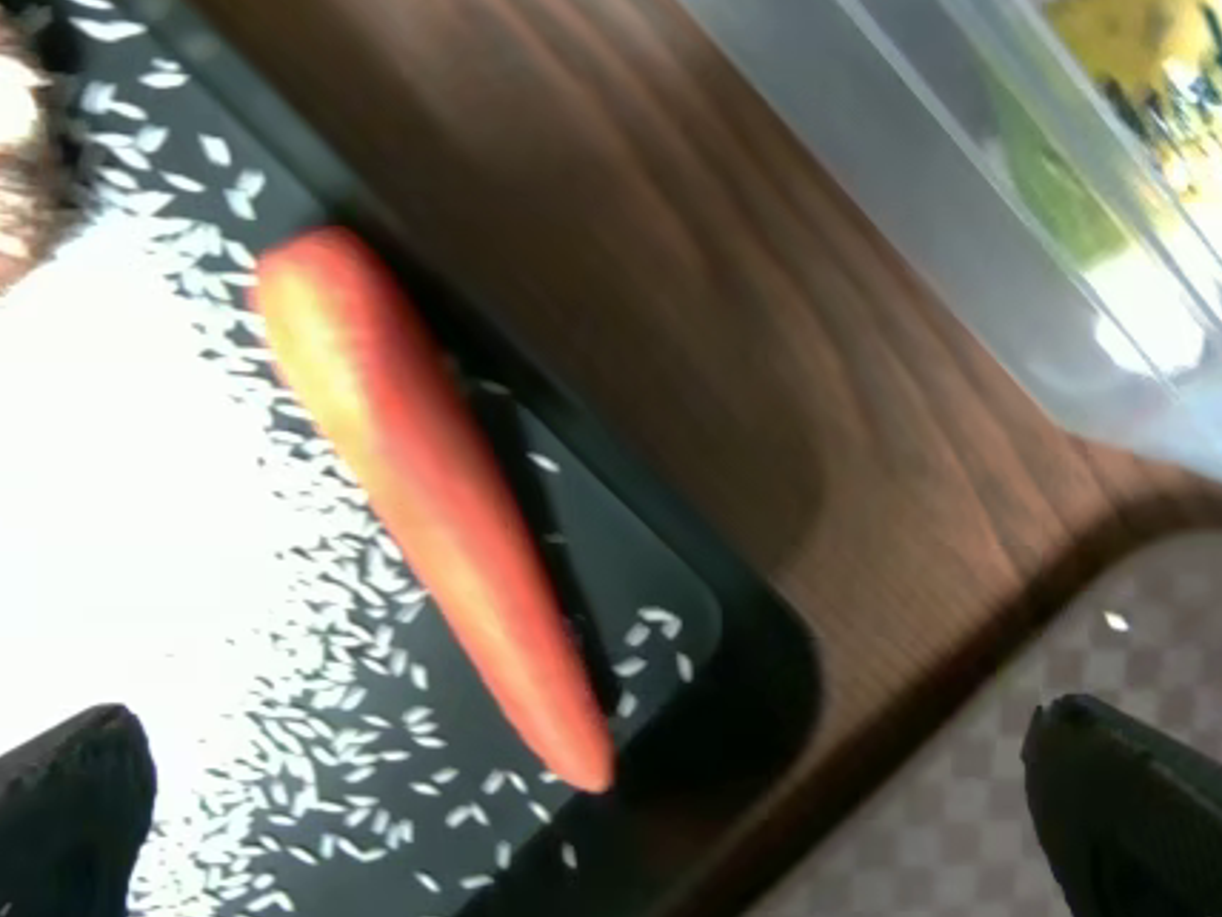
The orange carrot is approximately 0.025 m in width.
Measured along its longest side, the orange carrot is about 0.131 m.
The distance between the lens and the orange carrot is 0.180 m.
